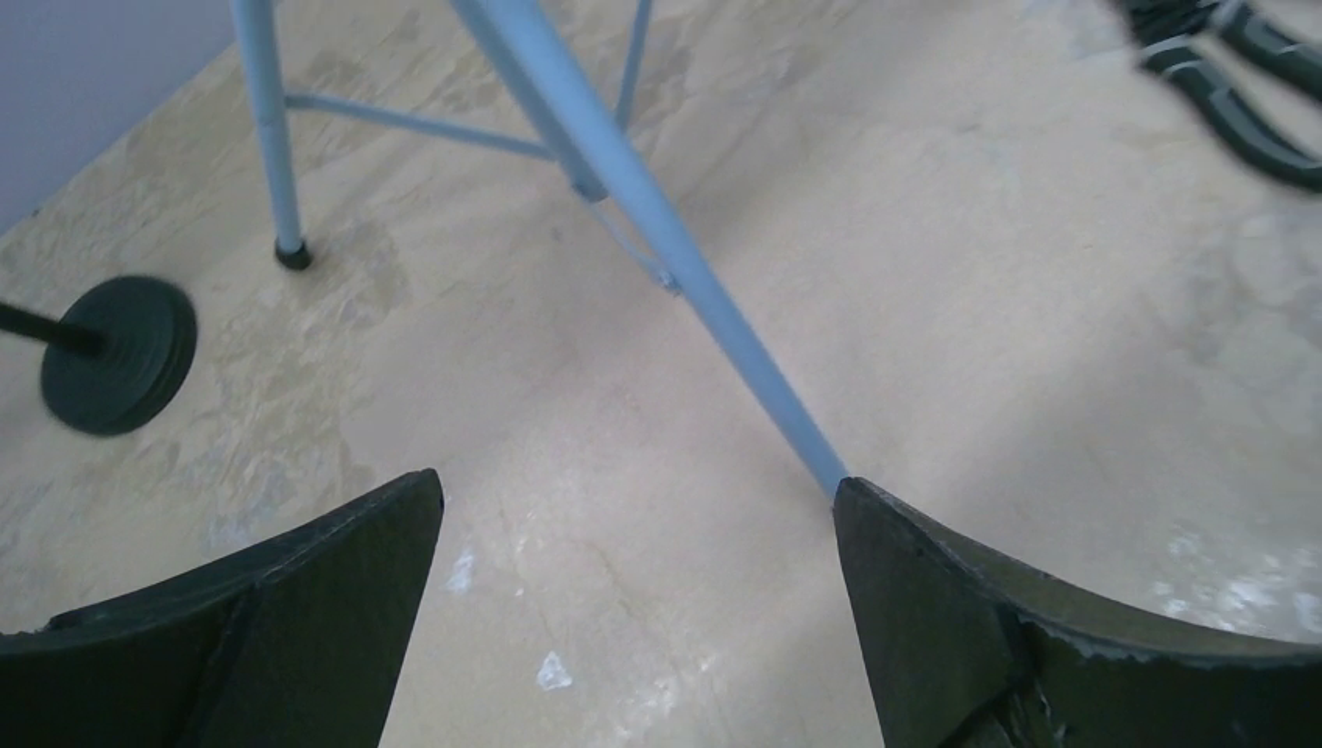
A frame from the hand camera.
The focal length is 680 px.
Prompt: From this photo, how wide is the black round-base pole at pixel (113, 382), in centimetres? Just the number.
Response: 10.8

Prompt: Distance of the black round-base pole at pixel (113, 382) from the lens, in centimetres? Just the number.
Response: 42.0

